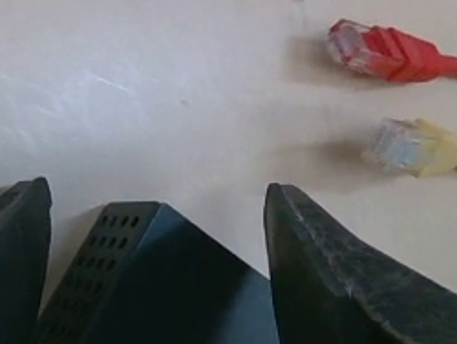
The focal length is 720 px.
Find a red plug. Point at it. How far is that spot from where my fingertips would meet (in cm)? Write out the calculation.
Where the fingertips would meet: pixel (154, 196), depth: about 14.9 cm
Red plug: pixel (379, 52), depth: about 19.6 cm
Forward = object depth - fingertip depth = 19.6 - 14.9 = 4.7 cm
Right of the fingertips: about 6.0 cm
Down from the fingertips: about -3.4 cm
Straight-line distance = sqrt(forward^2 + right^2 + down^2) = sqrt(4.7^2 + 6.0^2 + (-3.4)^2) = 8.3 cm
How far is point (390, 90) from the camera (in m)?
0.21
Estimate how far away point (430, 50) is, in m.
0.21
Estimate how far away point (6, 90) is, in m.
0.15
